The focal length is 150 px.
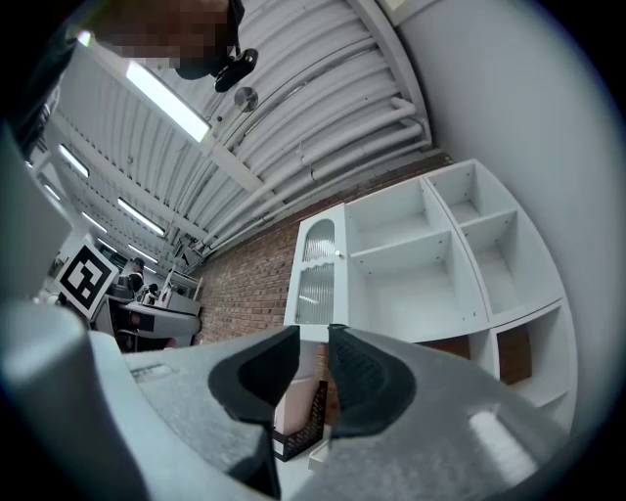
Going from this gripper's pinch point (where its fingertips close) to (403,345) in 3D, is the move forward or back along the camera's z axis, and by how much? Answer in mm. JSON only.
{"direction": "back", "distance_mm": 44}

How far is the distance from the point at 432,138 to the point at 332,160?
0.996 meters

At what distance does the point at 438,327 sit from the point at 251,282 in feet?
5.196

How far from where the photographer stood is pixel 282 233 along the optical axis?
1.662 metres

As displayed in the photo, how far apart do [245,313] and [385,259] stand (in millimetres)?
1342

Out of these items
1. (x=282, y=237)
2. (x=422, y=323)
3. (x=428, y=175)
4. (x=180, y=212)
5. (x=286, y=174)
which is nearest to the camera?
(x=422, y=323)

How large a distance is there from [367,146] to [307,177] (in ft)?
1.951

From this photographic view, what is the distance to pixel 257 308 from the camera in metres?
1.236

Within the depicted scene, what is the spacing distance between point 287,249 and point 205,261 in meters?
3.039

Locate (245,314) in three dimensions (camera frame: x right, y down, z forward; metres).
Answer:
(-0.671, 0.650, 1.298)

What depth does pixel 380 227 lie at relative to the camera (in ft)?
2.737

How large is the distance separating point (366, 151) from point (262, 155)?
1.168 meters

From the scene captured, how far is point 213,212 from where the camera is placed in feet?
7.583

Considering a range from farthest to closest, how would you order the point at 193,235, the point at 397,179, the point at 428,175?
the point at 193,235 → the point at 397,179 → the point at 428,175

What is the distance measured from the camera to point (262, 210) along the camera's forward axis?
168.5 centimetres

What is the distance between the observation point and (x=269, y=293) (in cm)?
125.3

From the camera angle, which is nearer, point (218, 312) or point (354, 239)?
point (354, 239)

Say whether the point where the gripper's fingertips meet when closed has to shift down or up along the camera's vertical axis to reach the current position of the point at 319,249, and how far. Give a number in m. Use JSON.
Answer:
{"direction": "up", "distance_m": 0.052}

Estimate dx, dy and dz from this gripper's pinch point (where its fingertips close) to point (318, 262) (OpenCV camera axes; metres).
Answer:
(0.030, 0.010, 0.549)

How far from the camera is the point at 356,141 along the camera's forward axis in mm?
1094

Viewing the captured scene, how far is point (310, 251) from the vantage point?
28.60 inches

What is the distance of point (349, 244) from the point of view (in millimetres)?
634

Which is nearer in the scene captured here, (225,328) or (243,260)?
(225,328)

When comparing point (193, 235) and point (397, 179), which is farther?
point (193, 235)

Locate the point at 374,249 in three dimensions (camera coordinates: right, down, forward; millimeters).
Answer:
(234, 1, 539)

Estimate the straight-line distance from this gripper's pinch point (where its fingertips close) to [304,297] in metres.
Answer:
0.524

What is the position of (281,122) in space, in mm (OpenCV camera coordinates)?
(-317, -1252, 1175)
